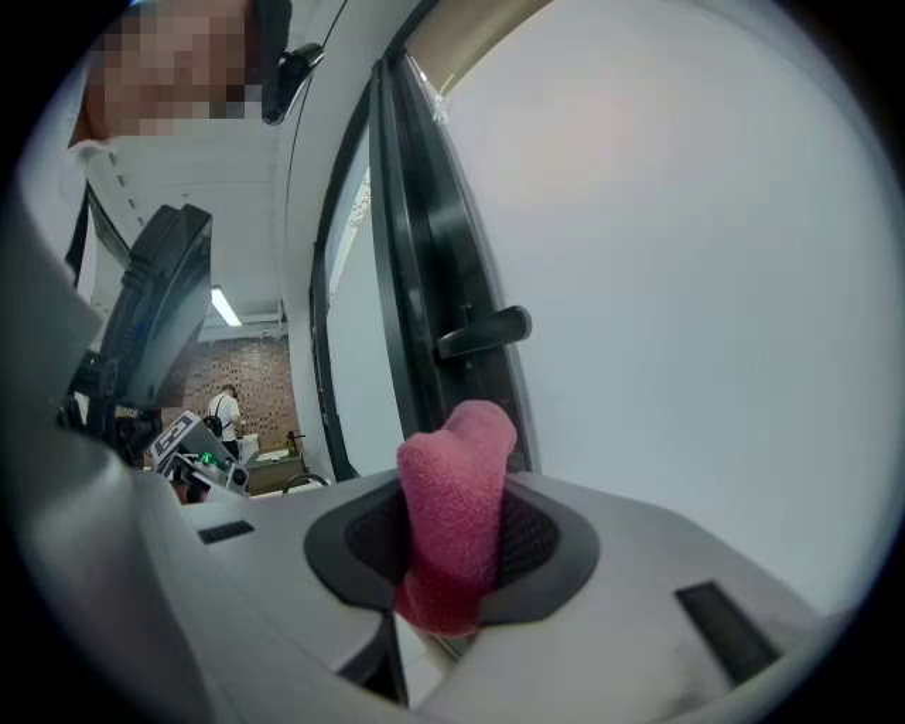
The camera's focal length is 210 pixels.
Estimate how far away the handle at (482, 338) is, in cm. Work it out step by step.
Real size ≈ 2.8 cm
Edge pixels: (475, 318), (487, 351)
Size in the image = √((487 - 475)² + (351 - 318)²) = 35 px
Distance from the camera = focal length × real size / size in the image = 210 × 2.8 / 35 = 16.8 cm
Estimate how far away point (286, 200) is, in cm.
116.1
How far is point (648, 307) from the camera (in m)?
0.13
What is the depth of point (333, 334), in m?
1.33
